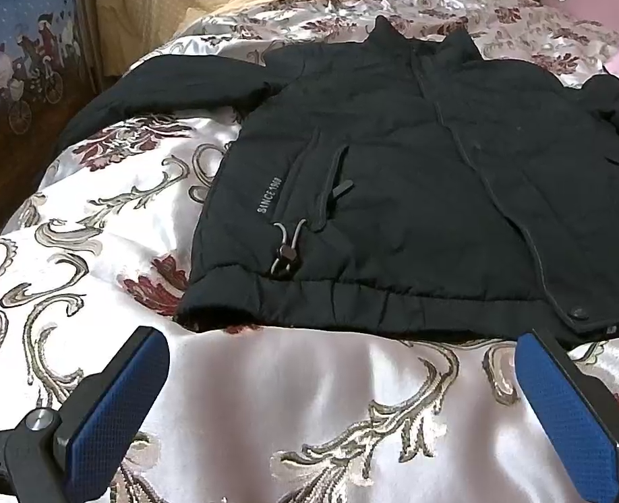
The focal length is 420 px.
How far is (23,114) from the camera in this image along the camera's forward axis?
857 mm

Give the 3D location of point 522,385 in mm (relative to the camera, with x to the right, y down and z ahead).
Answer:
(59, 39, 103)

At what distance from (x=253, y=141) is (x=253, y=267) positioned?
0.22 metres

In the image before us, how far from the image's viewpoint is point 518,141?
0.44m

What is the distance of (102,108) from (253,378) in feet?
1.65

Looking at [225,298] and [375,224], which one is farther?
[375,224]

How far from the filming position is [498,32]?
94.2 centimetres

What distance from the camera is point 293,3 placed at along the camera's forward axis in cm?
113.7

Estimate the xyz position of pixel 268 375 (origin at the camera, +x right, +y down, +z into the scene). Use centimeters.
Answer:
(-1.7, 5.0, 16.2)

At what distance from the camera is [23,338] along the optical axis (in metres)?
0.16

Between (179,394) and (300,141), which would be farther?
(300,141)

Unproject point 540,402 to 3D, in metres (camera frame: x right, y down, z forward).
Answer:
(0.058, 0.041, 0.091)

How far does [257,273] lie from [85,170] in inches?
9.96

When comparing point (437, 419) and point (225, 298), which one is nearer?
point (437, 419)

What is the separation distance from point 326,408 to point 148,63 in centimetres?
63.3

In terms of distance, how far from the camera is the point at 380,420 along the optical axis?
156 mm

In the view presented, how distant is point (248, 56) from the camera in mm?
714

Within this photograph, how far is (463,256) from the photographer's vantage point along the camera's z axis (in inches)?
10.38

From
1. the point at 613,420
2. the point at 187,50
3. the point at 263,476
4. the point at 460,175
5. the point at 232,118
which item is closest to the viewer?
the point at 613,420

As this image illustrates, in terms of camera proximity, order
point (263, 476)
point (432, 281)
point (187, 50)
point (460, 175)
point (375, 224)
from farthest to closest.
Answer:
point (187, 50) > point (460, 175) > point (375, 224) > point (432, 281) > point (263, 476)

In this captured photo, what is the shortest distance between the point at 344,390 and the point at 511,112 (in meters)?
0.50

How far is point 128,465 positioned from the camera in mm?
131

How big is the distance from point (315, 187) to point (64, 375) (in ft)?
0.76
